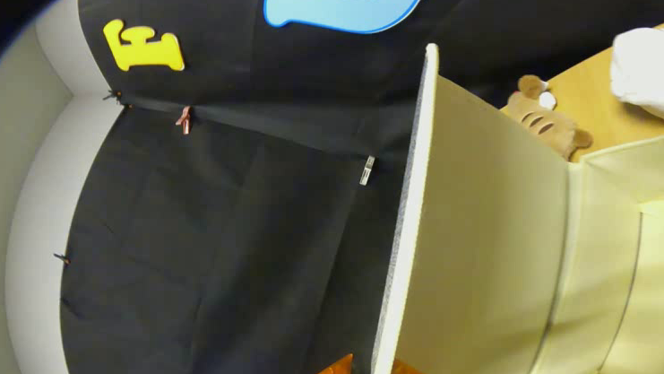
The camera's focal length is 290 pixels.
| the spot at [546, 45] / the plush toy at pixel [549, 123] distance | 23.3cm |
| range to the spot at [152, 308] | 73.8cm |
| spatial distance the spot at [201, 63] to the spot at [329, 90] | 44.3cm |
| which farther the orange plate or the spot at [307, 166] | not in this picture |
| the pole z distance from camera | no pole visible |
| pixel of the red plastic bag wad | can't see any red plastic bag wad |
